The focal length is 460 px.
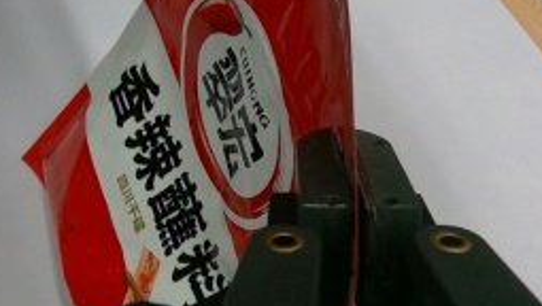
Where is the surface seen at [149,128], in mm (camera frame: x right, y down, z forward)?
(-50, -10, 196)

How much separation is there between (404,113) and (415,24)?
0.097 metres

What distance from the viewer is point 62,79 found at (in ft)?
0.973

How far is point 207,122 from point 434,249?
11.7 cm

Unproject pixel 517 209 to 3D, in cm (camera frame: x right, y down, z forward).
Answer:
(17.5, 4.0, 31.7)

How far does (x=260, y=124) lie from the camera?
0.143m

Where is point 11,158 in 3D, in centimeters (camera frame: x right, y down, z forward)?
(-14.5, 0.3, 26.8)

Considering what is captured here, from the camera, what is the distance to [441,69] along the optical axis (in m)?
0.367

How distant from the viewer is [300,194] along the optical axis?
0.083 metres

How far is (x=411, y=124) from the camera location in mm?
334

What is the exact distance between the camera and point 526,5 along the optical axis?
460mm

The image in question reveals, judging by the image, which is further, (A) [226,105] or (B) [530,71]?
(B) [530,71]

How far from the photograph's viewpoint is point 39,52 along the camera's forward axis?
11.93 inches

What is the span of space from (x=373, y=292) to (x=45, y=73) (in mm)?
279

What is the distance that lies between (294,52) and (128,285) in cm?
13.6

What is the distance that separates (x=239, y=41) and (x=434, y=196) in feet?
0.701

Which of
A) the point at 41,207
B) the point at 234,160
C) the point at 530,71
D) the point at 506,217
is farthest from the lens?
the point at 530,71

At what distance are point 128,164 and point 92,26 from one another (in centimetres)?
16.0

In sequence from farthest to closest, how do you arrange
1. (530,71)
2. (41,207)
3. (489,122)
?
1. (530,71)
2. (489,122)
3. (41,207)

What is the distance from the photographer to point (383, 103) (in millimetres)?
339

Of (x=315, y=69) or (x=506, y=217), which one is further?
(x=506, y=217)

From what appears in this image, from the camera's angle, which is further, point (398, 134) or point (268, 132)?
point (398, 134)

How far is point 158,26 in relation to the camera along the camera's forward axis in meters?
0.188
